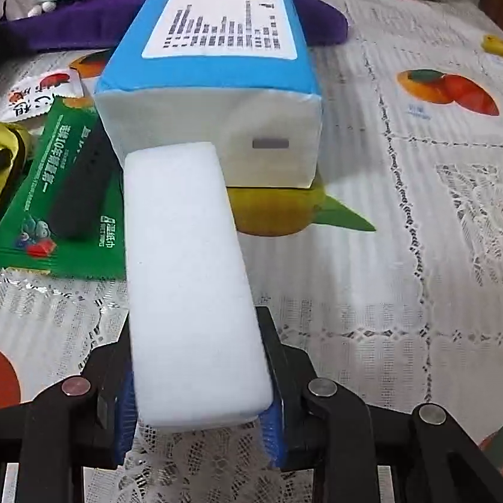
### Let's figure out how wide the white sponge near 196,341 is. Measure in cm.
~3.0cm

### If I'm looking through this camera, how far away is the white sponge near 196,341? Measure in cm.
~8.0cm

